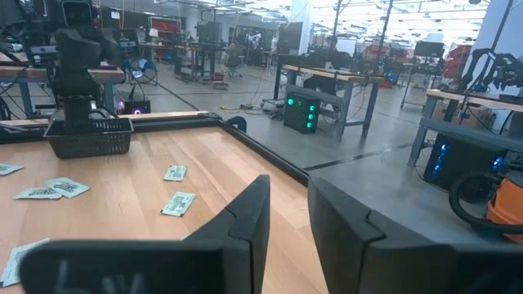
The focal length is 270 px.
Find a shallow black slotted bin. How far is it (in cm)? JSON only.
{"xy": [80, 139], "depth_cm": 51.6}
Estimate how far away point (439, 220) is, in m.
1.937
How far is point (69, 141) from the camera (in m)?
0.509
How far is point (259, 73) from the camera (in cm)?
511.1
